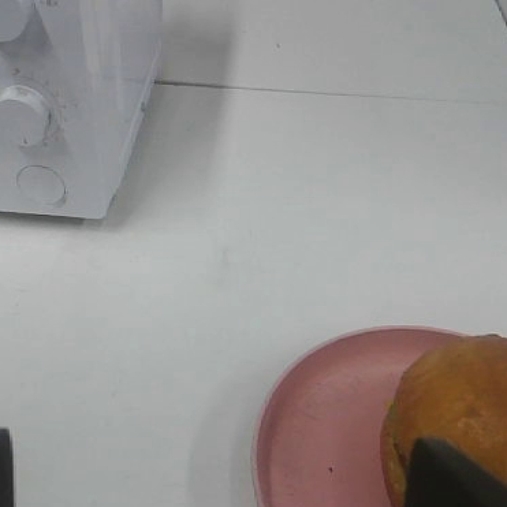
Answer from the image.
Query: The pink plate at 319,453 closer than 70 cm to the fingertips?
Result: Yes.
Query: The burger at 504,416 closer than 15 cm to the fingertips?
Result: No.
